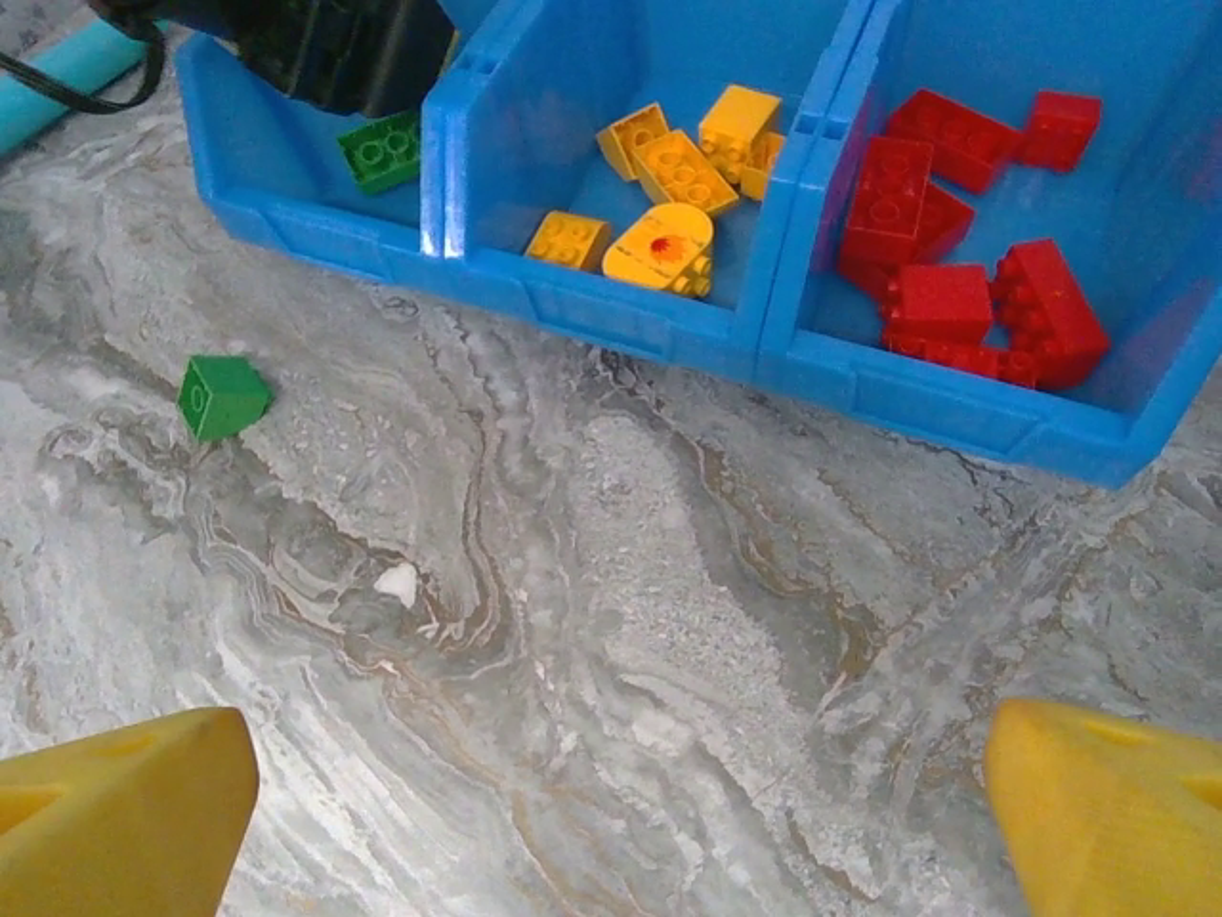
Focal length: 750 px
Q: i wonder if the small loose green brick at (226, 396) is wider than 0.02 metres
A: Yes
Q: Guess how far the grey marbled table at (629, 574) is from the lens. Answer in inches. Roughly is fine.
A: About 13 inches
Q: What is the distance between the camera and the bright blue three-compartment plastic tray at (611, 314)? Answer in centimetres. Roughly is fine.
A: About 33 centimetres
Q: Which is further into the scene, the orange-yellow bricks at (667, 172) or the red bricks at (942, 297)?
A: The orange-yellow bricks
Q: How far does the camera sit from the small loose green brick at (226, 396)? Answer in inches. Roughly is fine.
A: About 14 inches
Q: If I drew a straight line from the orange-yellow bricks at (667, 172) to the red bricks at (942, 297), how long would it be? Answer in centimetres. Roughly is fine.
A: About 16 centimetres
